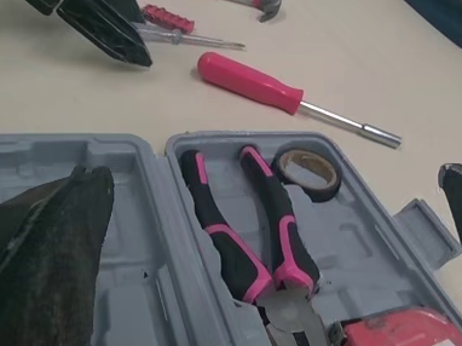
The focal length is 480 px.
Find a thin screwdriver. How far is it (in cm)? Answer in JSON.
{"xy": [218, 69], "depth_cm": 36.3}
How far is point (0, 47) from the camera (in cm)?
33.0
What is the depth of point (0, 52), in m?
0.325
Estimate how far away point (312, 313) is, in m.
0.215
